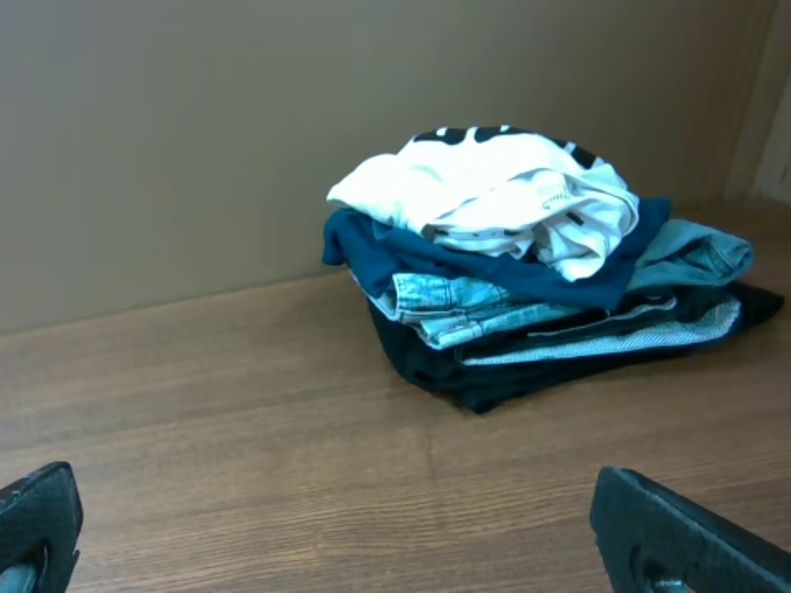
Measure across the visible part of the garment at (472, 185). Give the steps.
Actual size ~ 21.0 cm
Edge pixels: (372, 158), (631, 228)
Size in the image = sqrt((631 - 372)**2 + (228 - 158)**2) = 268 px
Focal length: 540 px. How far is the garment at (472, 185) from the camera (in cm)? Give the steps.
Distance from the camera = focal length * actual size / size in the image = 540 * 21.0 / 268 = 42.3 cm
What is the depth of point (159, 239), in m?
0.596
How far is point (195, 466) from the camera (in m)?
0.380
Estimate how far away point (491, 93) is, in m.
0.552
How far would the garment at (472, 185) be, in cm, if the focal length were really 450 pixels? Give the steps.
Distance from the camera = focal length * actual size / size in the image = 450 * 21.0 / 268 = 35.3 cm
